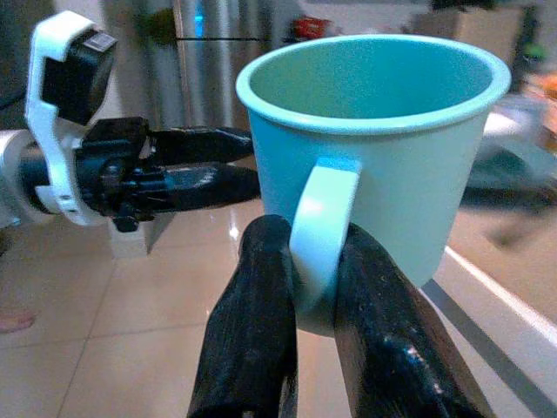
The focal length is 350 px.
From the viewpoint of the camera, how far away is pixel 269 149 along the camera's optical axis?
0.10 meters

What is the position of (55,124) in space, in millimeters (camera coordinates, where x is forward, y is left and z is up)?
(188, 120, 43)

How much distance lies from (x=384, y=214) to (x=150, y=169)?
0.14 m

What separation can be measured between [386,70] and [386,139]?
6.9cm

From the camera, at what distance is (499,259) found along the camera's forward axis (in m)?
0.27

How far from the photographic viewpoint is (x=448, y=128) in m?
0.08

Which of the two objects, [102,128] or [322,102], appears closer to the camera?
[322,102]

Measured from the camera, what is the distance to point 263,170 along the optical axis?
111mm

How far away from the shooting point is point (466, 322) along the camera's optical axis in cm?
26.6

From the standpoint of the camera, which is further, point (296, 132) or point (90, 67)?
point (90, 67)

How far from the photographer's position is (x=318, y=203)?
0.261ft

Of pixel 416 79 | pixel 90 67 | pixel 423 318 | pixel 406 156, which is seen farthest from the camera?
pixel 90 67

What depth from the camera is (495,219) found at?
1.106 feet

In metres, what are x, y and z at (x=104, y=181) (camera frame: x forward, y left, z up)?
(0.194, 0.096, 0.013)

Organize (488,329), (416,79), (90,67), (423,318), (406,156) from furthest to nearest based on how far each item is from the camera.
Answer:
(488,329)
(90,67)
(416,79)
(406,156)
(423,318)

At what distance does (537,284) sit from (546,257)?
0.04 meters

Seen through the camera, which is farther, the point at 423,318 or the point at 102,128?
the point at 102,128

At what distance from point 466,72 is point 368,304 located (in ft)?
0.29

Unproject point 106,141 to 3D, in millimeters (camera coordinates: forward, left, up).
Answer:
(201, 98, 37)

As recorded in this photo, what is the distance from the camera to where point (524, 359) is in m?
0.21

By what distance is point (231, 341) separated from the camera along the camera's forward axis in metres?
0.06

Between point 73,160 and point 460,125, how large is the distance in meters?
0.20

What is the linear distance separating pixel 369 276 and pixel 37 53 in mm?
190
